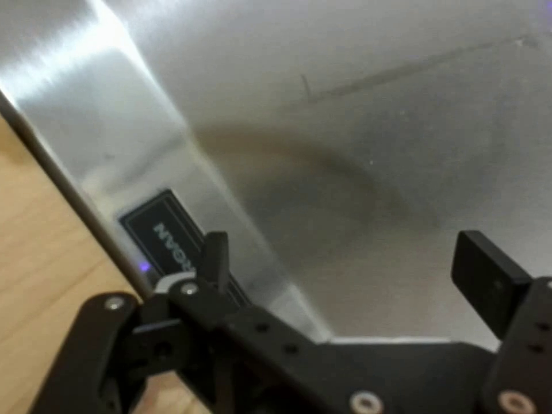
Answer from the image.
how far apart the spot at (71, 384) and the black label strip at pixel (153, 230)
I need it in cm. 8.5
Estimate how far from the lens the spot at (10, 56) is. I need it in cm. 14.5
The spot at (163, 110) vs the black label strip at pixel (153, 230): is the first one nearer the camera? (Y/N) N.
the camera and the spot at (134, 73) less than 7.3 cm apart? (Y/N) N.
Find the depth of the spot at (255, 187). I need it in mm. 196
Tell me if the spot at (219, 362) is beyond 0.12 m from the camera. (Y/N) N.
